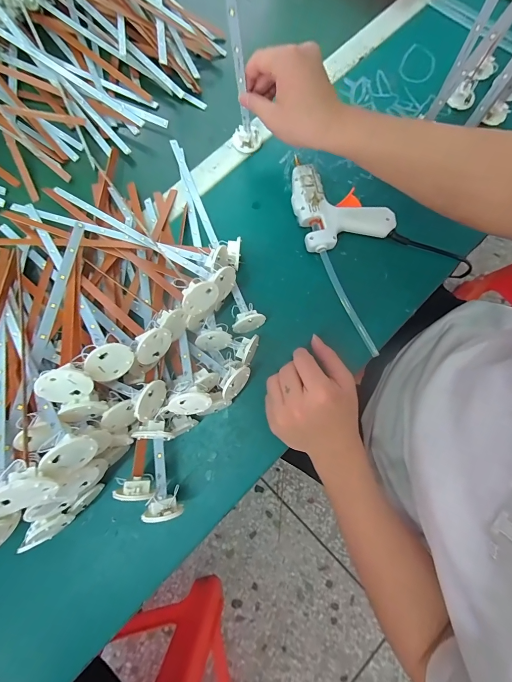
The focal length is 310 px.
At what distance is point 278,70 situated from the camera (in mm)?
314

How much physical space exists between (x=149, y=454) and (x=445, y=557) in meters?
0.280

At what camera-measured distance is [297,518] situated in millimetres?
1033

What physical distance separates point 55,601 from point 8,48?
75.6 cm

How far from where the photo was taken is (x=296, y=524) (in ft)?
3.367

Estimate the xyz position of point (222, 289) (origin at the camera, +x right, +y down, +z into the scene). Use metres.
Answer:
(-0.036, -0.055, 0.334)

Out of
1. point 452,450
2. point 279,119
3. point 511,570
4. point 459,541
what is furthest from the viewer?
point 279,119

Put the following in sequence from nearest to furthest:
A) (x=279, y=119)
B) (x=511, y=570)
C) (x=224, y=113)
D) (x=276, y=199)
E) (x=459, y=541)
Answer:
(x=511, y=570), (x=459, y=541), (x=279, y=119), (x=276, y=199), (x=224, y=113)

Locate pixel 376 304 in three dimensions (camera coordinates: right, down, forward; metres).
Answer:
(0.148, -0.045, 0.387)

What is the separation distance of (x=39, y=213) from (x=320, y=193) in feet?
1.168

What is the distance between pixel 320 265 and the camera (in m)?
0.392

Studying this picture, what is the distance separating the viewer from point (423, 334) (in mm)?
458

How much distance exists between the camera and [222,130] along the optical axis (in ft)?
1.495

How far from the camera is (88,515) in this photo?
331 mm

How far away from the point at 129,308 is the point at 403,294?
13.11 inches

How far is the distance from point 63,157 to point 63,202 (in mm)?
88

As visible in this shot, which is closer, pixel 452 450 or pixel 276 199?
pixel 452 450

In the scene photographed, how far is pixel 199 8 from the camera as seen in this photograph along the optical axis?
0.591m

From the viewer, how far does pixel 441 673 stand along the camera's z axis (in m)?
0.260

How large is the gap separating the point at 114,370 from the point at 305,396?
173 millimetres

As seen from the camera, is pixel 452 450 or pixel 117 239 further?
pixel 117 239

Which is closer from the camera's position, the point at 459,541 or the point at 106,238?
the point at 459,541

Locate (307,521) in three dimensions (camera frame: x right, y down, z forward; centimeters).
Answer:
(17.0, 59.4, 103.5)
